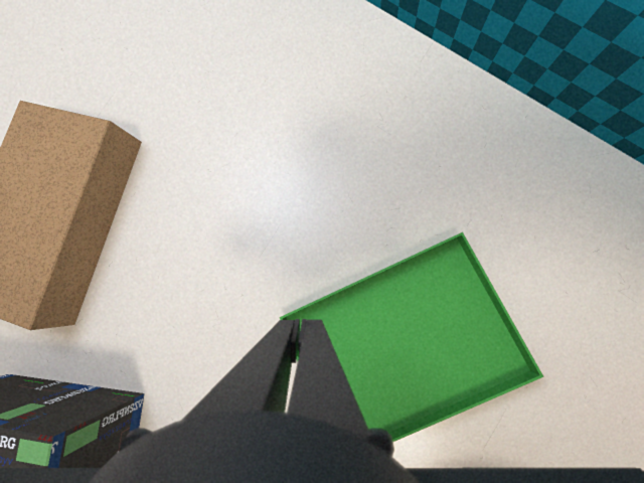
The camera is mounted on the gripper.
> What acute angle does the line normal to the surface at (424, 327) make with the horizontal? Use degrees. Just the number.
90
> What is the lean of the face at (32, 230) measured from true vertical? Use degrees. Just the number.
90
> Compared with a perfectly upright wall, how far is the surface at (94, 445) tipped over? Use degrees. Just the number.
0
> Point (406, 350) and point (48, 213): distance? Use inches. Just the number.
10
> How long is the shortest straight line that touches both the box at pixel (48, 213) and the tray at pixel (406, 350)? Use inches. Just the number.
6
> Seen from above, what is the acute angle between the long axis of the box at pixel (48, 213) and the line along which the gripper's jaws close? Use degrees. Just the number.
74
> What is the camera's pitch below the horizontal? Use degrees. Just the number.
79
